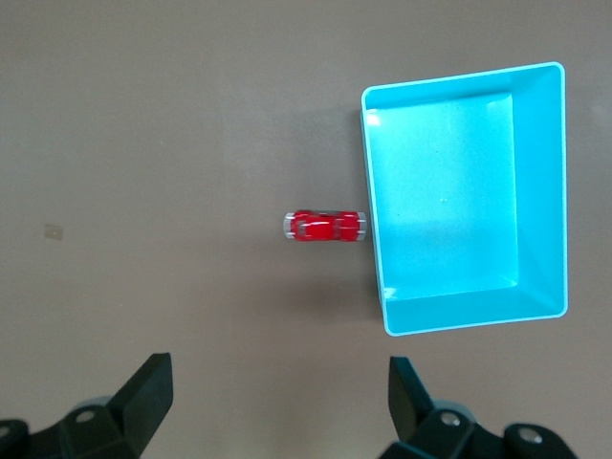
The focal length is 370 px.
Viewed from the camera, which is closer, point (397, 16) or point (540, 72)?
point (540, 72)

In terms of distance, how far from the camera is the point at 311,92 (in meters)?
0.540

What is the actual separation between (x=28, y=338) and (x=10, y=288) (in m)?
0.090

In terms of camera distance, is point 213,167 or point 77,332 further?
point 77,332

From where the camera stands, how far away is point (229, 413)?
0.626m

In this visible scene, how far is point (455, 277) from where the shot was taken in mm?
577

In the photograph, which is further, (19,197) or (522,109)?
(19,197)

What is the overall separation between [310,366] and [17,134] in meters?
0.583

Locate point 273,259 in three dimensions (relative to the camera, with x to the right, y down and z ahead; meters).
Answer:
(-0.054, 0.045, 0.582)

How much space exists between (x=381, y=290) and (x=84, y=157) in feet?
1.591

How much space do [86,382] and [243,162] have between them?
0.461 metres

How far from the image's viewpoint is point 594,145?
0.541 meters

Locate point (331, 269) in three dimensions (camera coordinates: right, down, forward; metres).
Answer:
(0.036, 0.060, 0.582)

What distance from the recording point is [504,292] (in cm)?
56.4

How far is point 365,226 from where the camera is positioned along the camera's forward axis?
0.555 m

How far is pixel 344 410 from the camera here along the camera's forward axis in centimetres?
61.9

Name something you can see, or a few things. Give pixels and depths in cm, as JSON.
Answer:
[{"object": "toy", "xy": [324, 227], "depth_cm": 53.1}]

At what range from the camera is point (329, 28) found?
525 mm
